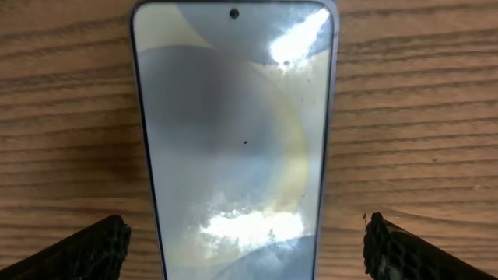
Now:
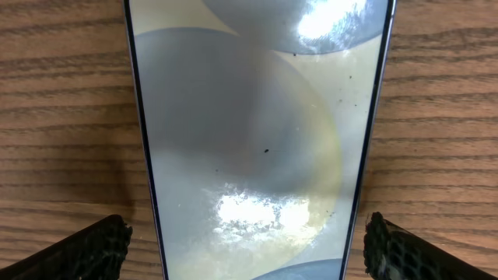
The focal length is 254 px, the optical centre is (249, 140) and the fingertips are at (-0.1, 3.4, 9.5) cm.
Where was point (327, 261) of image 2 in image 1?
[302, 238]
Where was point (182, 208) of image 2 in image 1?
[178, 197]
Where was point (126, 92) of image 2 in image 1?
[122, 99]
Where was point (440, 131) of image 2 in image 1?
[381, 119]
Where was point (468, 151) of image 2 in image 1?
[406, 134]
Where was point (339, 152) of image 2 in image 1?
[305, 142]
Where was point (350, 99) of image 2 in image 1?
[310, 98]
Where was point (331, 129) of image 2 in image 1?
[296, 122]
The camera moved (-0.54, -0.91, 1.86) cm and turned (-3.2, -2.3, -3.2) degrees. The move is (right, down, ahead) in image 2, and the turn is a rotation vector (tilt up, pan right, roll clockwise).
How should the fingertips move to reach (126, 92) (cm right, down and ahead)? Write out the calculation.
Match in image 1: (122, 99)
Lens distortion: small
With the camera's turn undone = (122, 99) rotated by (3.2, 2.3, 3.2) degrees = (136, 78)
Shift in y = 78 - 92 = -14 px
Pixels from centre = 78 - 140 = -62 px
Depth = (focal length * move down - pixels from centre * move ahead) / shift = (254 * (-0.91) - (-62) * 1.86) / (-14) = (-231.14 - (-115.32)) / (-14) = -115.82 / (-14) = 8.3 cm
Right of the camera = (x - centre x) * depth / focal length = (126 - 249) * 8.3 / 254 = -4.0 cm
Down from the camera = (y - centre y) * depth / focal length = (92 - 140) * 8.3 / 254 = -1.6 cm
From the fingertips = (right, down, depth) - fingertips = (-4.0, -1.6, 8.3) - (-0.1, 3.4, 9.5) = (-3.9, -5.0, -1.2) cm
Between the fingers? no
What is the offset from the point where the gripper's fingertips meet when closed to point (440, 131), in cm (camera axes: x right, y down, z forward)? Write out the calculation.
Match in image 1: (381, 119)
Lens distortion: small
With the camera's turn undone = (381, 119) rotated by (3.2, 2.3, 3.2) degrees = (396, 112)
Shift in x = 396 - 440 = -44 px
Pixels from centre = 396 - 249 = 147 px
Depth = (focal length * move right - pixels from centre * move ahead) / shift = (254 * (-0.54) - 147 * 1.86) / (-44) = (-137.16 - 273.42) / (-44) = -410.58 / (-44) = 9.3 cm
Right of the camera = (x - centre x) * depth / focal length = (440 - 249) * 9.3 / 254 = 7.0 cm
Down from the camera = (y - centre y) * depth / focal length = (131 - 140) * 9.3 / 254 = -0.3 cm
From the fingertips = (right, down, depth) - fingertips = (7.0, -0.3, 9.3) - (-0.1, 3.4, 9.5) = (7.1, -3.7, -0.2) cm
Between the fingers? no
